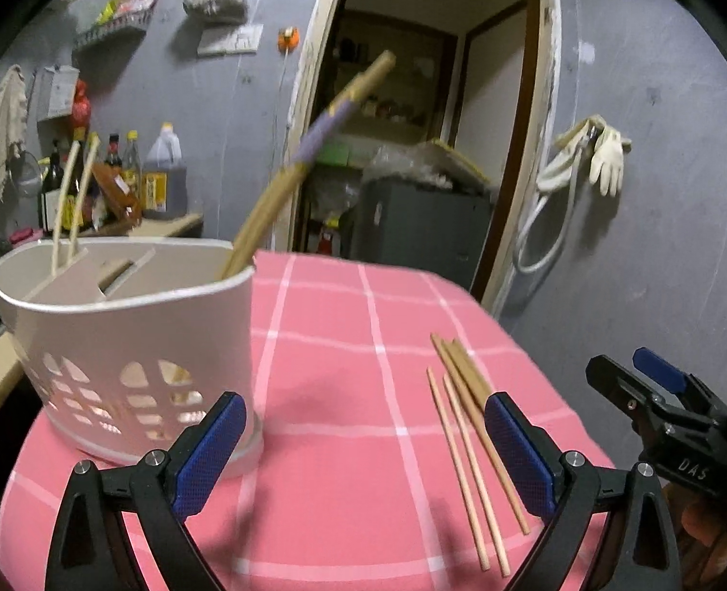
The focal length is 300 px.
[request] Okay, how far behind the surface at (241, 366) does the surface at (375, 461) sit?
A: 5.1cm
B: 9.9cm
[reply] A
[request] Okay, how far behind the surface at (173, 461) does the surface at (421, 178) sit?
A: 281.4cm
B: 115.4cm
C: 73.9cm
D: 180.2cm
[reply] B
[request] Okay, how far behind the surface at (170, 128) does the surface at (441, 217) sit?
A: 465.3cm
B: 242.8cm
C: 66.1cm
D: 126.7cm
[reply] C
